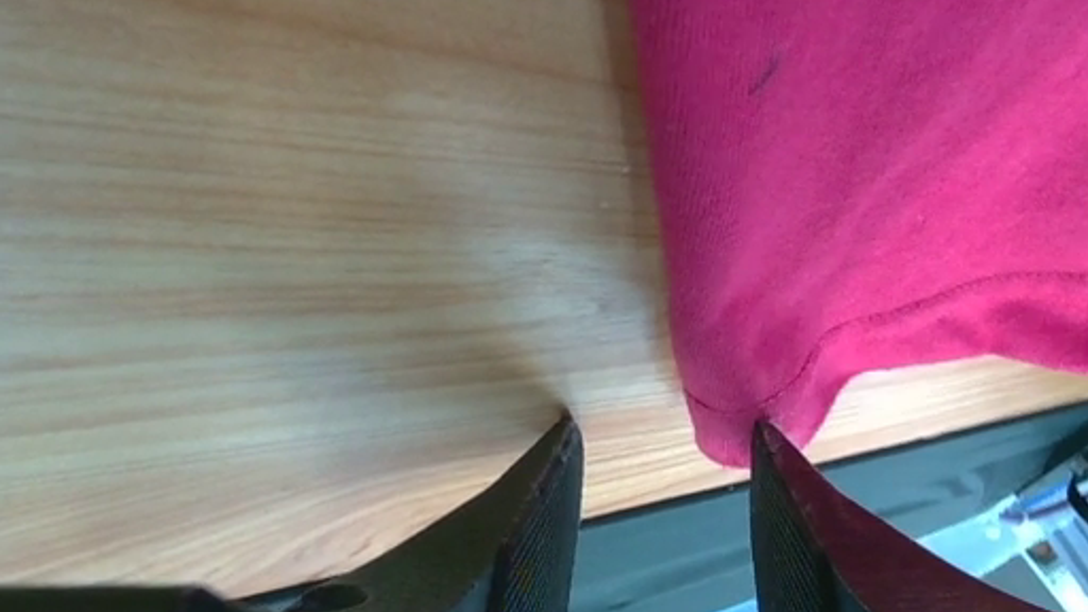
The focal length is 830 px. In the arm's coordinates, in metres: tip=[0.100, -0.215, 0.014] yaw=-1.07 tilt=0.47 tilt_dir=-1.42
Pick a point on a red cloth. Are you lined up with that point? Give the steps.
Red cloth: pixel (974, 64)
Spot straight below the gripper: (642, 401)
Gap right in the image ≈ 0.043 m
Gap up in the image ≈ 0.068 m
Image right, in the arm's axes = (cos(yaw), sin(yaw)) = (cos(-1.07), sin(-1.07)) = (0.480, -0.877)
Image up, in the arm's axes = (-sin(yaw), cos(yaw)) = (0.877, 0.480)
Move = gap right × image right + gap up × image up = 0.043 × (0.480, -0.877) + 0.068 × (0.877, 0.480) = (0.080, -0.005) m
Target = tip + move = (0.100, -0.215) + (0.080, -0.005) = (0.180, -0.220) m
Distance to move = √(0.080² + (-0.005)²) = 0.080 m
Lined up (within 0.02 m)? 0.080 ≥ 0.02, so no
